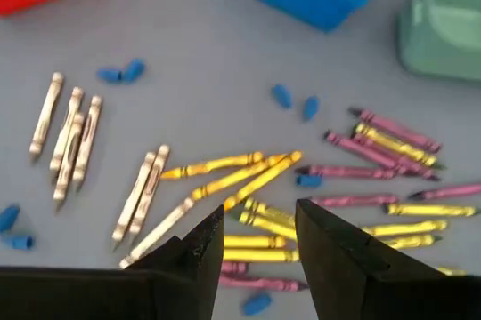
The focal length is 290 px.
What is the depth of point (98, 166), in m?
0.258
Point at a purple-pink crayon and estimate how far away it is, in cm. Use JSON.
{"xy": [233, 280], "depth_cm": 23.5}
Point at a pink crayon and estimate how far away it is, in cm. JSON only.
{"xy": [338, 140], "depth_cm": 26.8}
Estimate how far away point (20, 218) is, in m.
0.244
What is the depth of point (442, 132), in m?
0.280
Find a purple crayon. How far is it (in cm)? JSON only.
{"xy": [381, 123], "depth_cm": 27.3}
